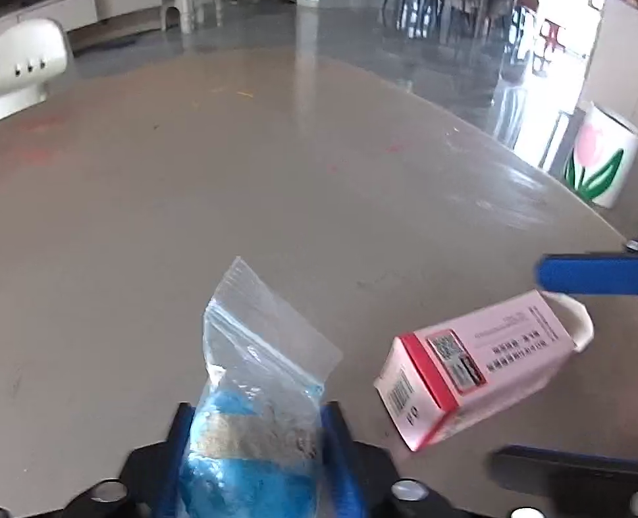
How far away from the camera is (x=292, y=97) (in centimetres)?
31.0

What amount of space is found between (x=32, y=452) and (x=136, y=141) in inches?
8.05

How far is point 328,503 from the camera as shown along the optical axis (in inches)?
3.92

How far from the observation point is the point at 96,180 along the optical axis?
0.206 meters

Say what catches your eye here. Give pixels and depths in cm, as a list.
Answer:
- round grey table (56, 249): 16.2 cm

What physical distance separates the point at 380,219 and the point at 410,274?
0.125 feet

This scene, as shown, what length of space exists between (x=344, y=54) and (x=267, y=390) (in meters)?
2.163

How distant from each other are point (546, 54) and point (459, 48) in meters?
1.824

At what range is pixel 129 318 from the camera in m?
0.138

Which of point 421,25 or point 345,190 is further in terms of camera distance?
point 421,25

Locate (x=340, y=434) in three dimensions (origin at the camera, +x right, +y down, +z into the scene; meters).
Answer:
(0.006, 0.042, 0.091)

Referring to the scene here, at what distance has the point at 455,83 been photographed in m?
1.843

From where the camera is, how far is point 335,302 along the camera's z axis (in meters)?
0.155

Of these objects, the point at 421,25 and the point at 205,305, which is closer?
the point at 205,305

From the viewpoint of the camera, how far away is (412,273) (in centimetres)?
17.3

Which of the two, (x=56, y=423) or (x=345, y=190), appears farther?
(x=345, y=190)

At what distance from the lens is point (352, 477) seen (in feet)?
0.252

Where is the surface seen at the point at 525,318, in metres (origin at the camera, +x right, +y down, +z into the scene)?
(0.070, 0.017, 0.123)
